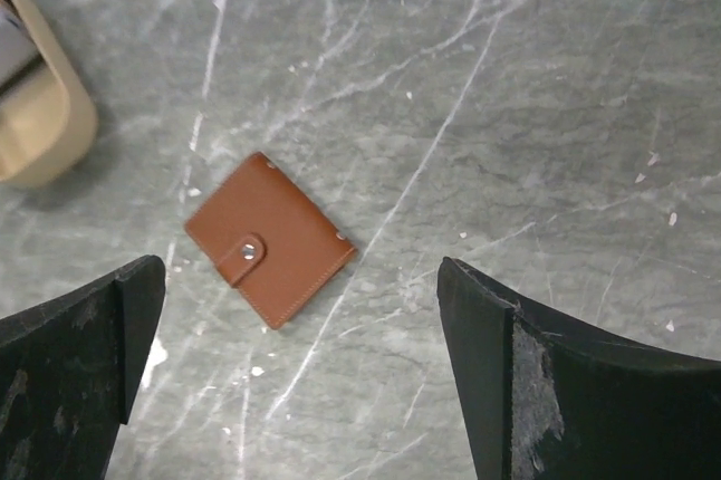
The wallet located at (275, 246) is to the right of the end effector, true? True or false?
false
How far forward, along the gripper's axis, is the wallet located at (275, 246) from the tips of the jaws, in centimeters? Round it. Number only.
12
